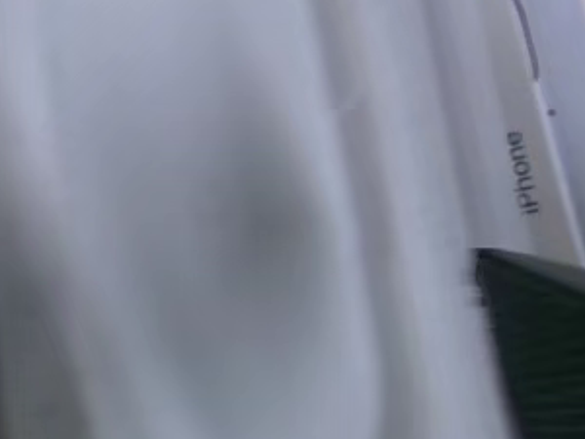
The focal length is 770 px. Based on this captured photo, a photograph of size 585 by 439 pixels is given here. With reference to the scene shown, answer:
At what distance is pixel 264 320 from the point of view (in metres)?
0.127

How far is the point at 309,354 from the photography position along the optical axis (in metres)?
0.132

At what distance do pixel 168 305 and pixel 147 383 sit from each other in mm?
12

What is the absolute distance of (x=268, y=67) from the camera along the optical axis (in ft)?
0.455

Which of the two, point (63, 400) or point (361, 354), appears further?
point (361, 354)

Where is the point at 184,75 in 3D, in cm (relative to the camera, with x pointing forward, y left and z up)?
(12.5, 1.8, 2.4)

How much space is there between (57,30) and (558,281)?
75 millimetres

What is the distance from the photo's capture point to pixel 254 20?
0.454ft

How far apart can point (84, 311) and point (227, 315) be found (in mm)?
27

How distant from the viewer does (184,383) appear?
112 millimetres

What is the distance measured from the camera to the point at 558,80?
362mm

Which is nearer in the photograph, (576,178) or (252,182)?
(252,182)

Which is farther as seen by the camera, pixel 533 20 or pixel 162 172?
pixel 533 20

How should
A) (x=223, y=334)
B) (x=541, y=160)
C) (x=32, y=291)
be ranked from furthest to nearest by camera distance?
(x=541, y=160), (x=223, y=334), (x=32, y=291)

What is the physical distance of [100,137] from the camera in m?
0.110

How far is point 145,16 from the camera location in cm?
12.2

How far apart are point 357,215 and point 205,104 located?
39mm

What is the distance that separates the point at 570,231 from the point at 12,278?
0.235 m

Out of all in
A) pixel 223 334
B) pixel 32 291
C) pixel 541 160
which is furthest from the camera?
pixel 541 160

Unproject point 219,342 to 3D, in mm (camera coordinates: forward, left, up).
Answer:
(119, 11, -19)

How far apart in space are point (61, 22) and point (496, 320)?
0.073 metres

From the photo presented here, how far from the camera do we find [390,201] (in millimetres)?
157

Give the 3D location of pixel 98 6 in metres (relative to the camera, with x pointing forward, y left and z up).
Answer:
(0.115, 0.030, 0.033)
